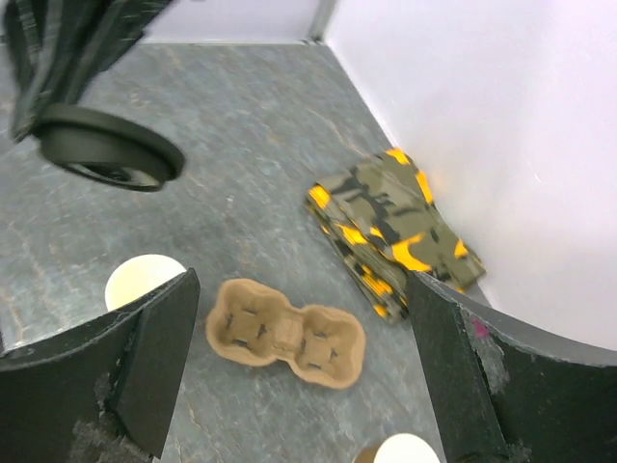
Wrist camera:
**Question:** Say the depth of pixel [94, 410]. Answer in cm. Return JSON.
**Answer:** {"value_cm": 7.8}

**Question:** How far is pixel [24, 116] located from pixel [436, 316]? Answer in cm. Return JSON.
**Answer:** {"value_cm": 21.9}

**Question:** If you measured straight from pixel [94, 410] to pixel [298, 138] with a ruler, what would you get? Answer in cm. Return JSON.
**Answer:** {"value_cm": 68.6}

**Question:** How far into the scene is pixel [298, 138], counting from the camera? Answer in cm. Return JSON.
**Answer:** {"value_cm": 72.7}

